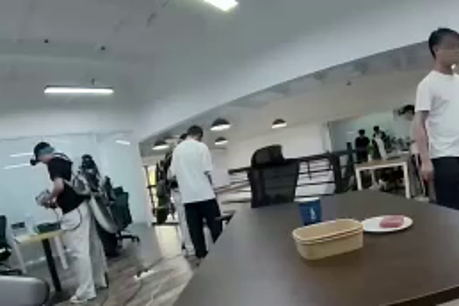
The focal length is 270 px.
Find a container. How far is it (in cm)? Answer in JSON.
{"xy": [335, 237], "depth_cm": 63.3}
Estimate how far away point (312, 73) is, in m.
3.580
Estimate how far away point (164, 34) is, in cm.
419.3
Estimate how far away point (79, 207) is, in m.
2.520
